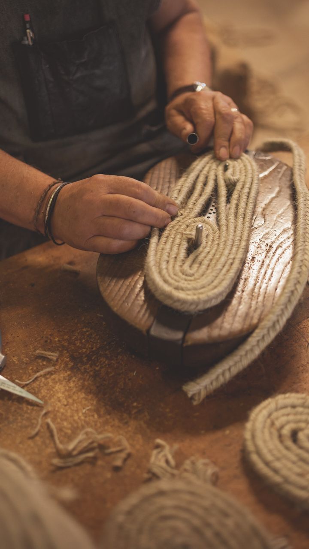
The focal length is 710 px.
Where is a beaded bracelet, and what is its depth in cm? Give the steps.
Pixel: (50, 212)
Edge pixels: (50, 239), (62, 182)
Size in pixels = √((62 - 50)² + (239 - 182)²) = 58 px
True size ≈ 7.5 cm
Depth = focal length × true size / size in pixels = 710 × 7.5 / 58 = 91.8 cm
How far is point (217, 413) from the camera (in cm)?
81.1
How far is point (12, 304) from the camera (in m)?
0.96
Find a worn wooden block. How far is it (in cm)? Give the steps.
Pixel: (237, 305)
Edge pixels: (133, 346), (291, 197)
Size in pixels = √((291 - 133)² + (346 - 197)²) = 217 px
True size ≈ 25.7 cm
Depth = focal length × true size / size in pixels = 710 × 25.7 / 217 = 84.1 cm
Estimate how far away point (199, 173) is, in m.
0.99
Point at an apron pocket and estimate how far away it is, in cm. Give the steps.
Pixel: (74, 84)
Edge pixels: (25, 103), (124, 64)
Size in pixels = √((124 - 25)² + (103 - 64)²) = 106 px
True size ≈ 15.6 cm
Depth = focal length × true size / size in pixels = 710 × 15.6 / 106 = 104.5 cm
